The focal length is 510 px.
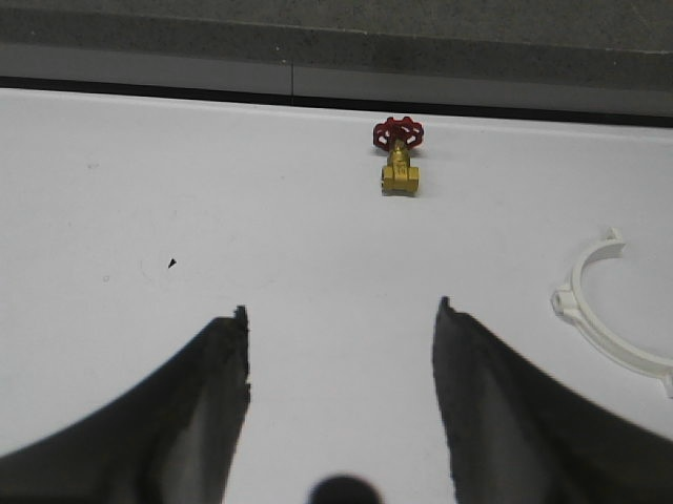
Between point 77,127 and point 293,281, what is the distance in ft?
0.97

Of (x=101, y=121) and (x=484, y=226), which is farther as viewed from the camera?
(x=101, y=121)

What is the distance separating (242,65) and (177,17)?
0.08 m

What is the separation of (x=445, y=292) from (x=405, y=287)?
0.03 m

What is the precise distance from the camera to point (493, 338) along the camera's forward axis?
0.10 metres

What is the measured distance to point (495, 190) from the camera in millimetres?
508

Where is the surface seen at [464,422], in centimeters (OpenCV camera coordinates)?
(2.4, 3.7, 9.8)

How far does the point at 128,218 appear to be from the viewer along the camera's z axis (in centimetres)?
46.1

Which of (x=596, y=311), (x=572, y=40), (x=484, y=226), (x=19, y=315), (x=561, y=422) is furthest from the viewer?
(x=572, y=40)

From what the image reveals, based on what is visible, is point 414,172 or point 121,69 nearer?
point 414,172

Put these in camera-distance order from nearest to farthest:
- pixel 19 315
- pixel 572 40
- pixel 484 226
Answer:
pixel 19 315 < pixel 484 226 < pixel 572 40

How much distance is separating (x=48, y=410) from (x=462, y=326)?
13.40 inches

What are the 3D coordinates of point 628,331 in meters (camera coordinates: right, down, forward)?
(0.230, 0.081, 0.411)

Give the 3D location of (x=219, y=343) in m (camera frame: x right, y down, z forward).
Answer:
(-0.023, 0.023, 0.101)

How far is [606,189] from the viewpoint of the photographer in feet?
1.70

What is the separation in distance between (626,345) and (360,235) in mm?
223

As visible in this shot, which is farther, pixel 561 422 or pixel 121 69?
pixel 121 69

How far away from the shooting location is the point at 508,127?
574 millimetres

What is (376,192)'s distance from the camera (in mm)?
499

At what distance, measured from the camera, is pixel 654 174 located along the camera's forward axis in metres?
0.53

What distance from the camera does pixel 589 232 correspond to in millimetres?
478

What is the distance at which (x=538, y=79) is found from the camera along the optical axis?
1.776 ft

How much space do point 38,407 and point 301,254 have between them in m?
0.22
